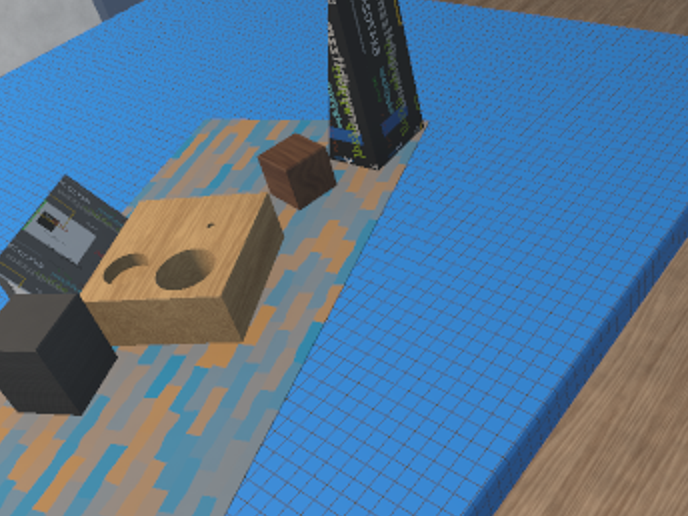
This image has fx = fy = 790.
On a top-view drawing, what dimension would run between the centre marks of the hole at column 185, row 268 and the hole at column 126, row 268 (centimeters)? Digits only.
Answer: 4.6
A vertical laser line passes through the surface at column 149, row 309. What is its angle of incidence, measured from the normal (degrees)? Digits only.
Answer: 88
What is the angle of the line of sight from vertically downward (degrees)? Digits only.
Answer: 51
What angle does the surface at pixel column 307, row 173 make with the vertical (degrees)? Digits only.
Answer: 1
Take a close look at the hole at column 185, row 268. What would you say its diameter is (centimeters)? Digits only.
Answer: 4.2
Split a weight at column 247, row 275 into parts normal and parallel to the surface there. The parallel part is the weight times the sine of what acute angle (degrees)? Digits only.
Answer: 90
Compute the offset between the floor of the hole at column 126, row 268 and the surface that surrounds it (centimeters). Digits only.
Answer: 1.2
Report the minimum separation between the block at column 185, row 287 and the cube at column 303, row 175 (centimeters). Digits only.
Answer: 3.1
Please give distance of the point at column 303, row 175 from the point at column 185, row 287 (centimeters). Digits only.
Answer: 12.9
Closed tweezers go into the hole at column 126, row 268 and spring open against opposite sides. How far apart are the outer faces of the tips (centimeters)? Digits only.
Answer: 3.2
